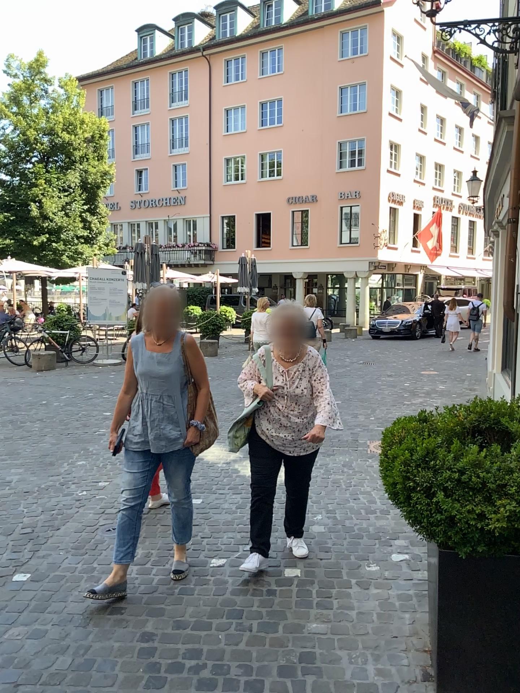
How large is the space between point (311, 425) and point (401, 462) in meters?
1.08

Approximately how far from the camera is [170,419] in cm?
311

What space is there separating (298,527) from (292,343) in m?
1.12

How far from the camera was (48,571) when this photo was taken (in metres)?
3.36

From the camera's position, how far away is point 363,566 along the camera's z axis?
3332mm

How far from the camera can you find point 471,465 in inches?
81.8

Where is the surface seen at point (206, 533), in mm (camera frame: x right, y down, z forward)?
(-367, 1253, 3828)

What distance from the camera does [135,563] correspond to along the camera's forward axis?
3.40 meters

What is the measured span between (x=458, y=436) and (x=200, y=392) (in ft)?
4.78

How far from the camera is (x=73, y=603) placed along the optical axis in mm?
2994

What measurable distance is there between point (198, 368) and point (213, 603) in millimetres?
1233

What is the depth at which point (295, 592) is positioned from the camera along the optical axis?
3045 millimetres

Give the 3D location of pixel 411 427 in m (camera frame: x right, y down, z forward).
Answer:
(0.62, 0.34, 2.39)

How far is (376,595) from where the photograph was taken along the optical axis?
9.84ft

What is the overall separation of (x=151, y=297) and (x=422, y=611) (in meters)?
2.10

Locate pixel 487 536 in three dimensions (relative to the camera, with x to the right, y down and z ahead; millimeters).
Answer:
(832, 704, 2121)

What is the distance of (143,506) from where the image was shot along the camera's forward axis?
3264mm

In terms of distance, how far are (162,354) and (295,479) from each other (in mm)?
1091

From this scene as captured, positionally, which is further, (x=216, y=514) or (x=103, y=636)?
(x=216, y=514)
